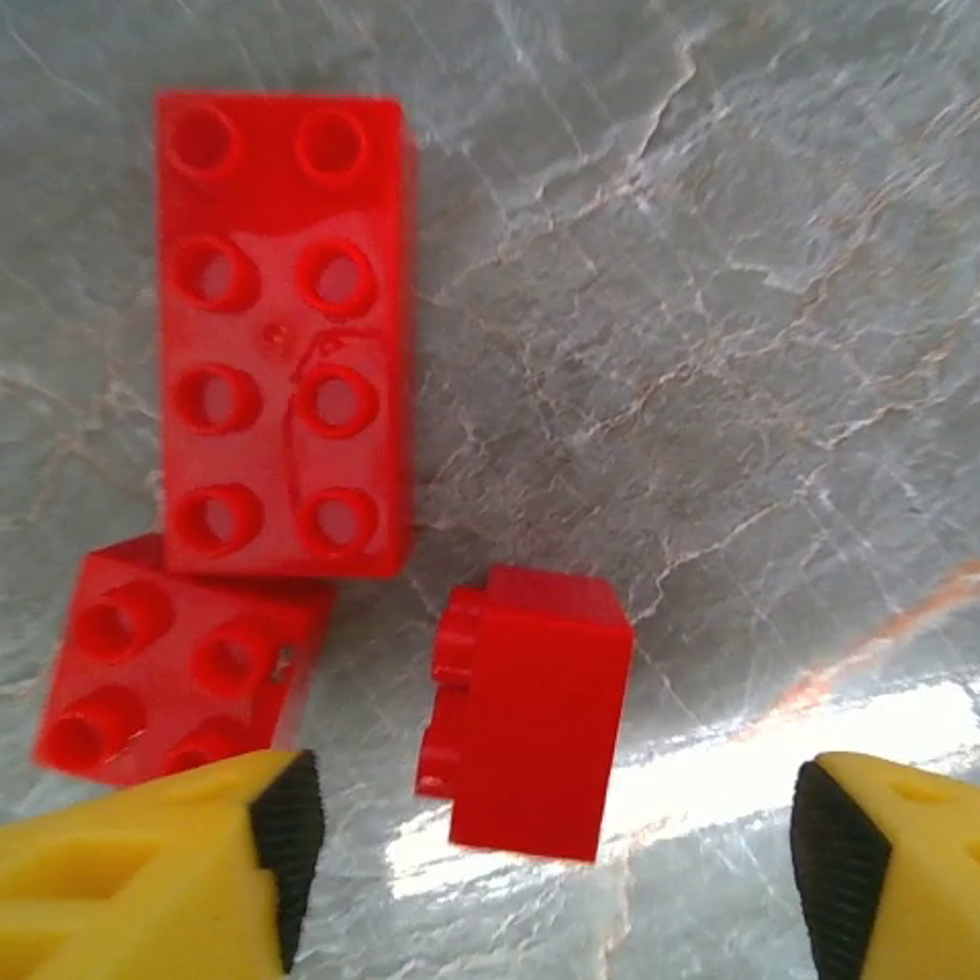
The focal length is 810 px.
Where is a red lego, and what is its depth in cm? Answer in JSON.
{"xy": [282, 188], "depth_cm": 10.2}
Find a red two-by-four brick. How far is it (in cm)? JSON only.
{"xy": [178, 672], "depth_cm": 10.9}
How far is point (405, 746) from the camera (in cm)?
13.2
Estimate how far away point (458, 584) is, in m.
0.129
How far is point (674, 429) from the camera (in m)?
0.128
